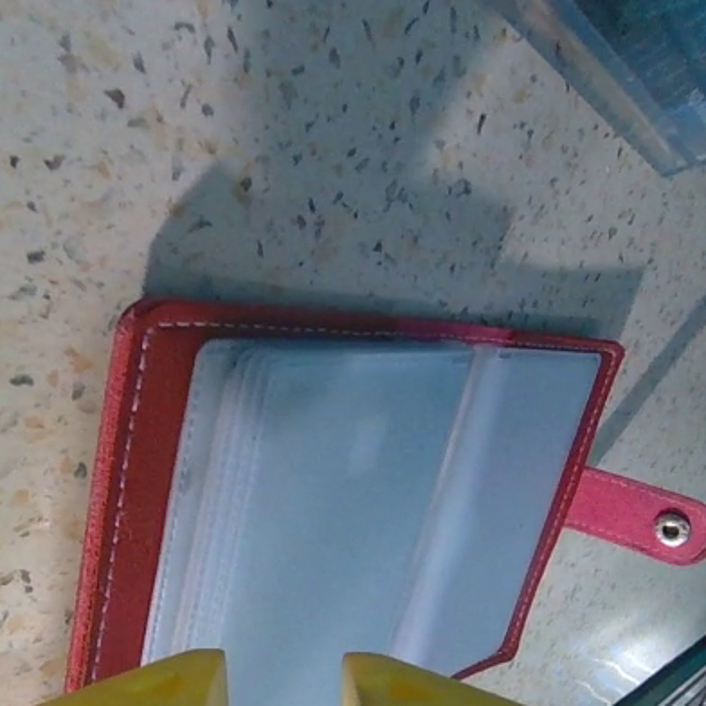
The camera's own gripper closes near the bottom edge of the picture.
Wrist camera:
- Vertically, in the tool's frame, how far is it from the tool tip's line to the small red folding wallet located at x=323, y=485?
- 11 millimetres up
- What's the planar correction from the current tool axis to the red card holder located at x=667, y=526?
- 117 millimetres right, then 50 millimetres down
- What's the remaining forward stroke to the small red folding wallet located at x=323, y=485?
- approx. 34 millimetres
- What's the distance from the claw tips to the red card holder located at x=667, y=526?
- approx. 170 millimetres
